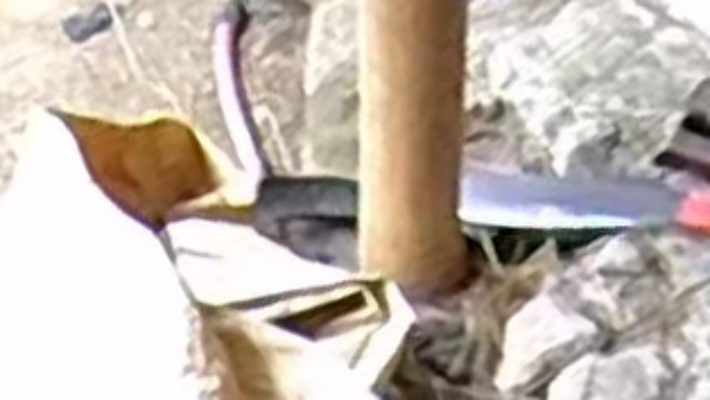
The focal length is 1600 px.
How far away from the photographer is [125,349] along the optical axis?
3.501ft

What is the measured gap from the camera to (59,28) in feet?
5.626

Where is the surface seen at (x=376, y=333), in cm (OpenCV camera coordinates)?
(1.5, 9.6, 116.2)

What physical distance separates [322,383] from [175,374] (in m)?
0.103

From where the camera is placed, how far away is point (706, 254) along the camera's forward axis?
48.34 inches

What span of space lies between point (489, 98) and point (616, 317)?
284mm

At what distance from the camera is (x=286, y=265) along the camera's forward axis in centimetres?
125.1

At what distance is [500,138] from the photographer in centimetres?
138.2

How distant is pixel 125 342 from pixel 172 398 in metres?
0.068

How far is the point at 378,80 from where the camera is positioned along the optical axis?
45.35 inches

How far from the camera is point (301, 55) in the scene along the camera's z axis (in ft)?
5.148

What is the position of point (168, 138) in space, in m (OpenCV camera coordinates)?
(-0.161, -0.053, 1.376)

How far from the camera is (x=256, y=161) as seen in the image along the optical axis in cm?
147.9

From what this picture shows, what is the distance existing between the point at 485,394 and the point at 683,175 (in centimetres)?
25.1

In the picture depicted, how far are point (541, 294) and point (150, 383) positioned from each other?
0.344 meters

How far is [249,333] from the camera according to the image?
3.511ft

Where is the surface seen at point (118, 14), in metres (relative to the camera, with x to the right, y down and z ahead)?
(-0.256, -0.202, 1.718)

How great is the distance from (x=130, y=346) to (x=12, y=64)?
697 mm
